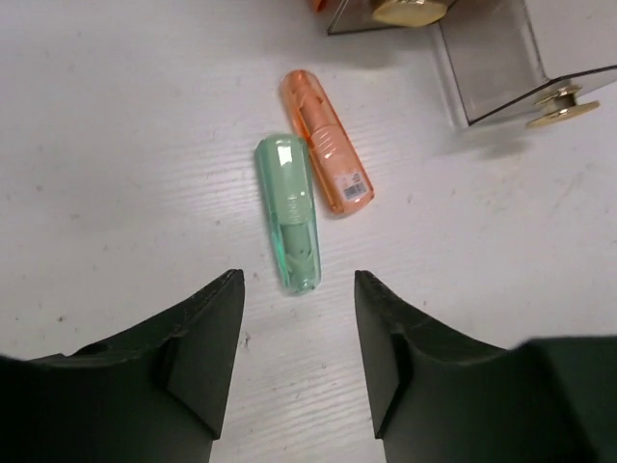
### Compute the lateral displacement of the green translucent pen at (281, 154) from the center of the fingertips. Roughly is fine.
1cm to the left

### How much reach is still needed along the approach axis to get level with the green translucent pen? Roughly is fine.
about 8cm

